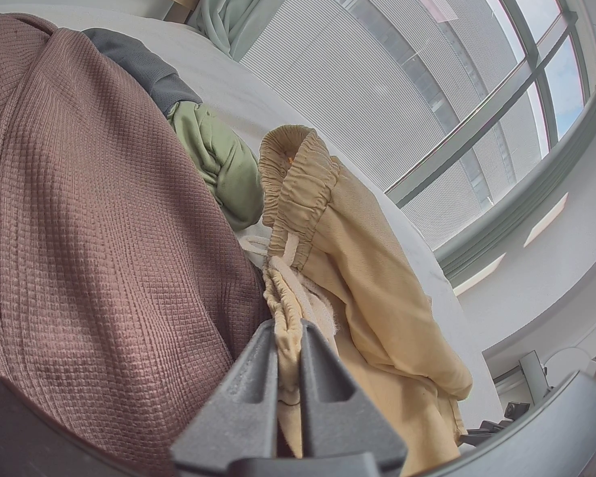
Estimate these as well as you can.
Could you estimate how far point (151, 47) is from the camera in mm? ~236mm
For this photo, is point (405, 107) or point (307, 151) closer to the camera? point (307, 151)
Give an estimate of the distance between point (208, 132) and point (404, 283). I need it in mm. ~182mm
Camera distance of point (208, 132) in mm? ~147mm
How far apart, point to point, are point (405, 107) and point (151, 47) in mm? ~1294mm
